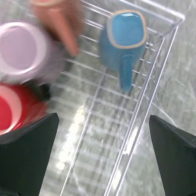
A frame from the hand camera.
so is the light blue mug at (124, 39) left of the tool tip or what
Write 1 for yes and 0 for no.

0

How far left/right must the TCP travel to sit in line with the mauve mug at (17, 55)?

left: 12.2 centimetres

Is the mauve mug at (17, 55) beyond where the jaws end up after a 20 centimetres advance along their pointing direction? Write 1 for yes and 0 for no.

0

